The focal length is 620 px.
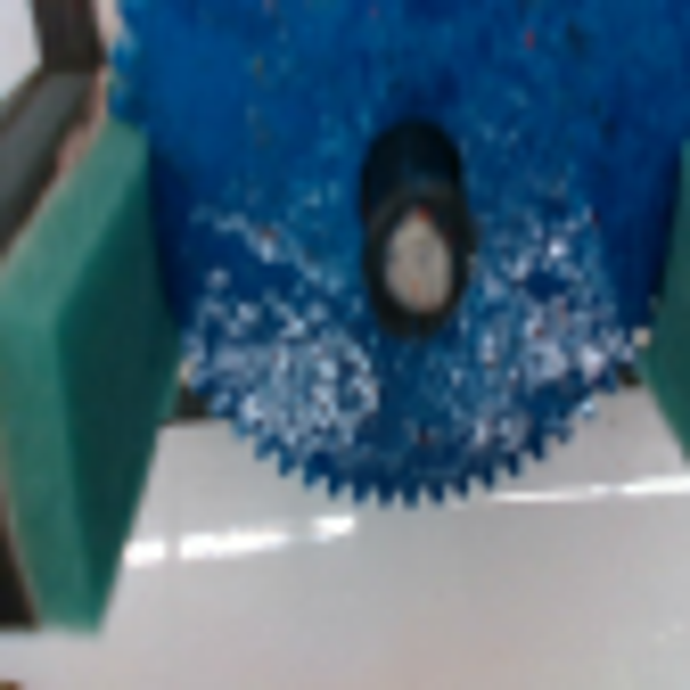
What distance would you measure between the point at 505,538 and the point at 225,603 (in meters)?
0.14

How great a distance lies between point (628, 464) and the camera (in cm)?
27.0

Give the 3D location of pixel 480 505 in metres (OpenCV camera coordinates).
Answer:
(0.059, 0.072, 0.271)

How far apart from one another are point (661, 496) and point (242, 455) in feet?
0.65

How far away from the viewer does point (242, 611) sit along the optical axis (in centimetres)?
28.8

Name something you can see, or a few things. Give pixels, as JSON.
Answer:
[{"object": "blue gear", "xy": [390, 283]}]

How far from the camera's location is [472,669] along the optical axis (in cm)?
29.5

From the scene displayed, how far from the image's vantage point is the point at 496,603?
0.28 meters

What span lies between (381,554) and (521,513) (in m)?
0.07

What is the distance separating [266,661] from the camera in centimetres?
29.5

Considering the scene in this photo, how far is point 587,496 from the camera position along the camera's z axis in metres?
0.27

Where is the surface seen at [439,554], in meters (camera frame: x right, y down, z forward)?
(0.042, 0.097, 0.277)

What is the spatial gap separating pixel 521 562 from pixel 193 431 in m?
0.16

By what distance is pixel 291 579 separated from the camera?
11.12 inches

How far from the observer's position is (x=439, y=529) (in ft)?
0.90
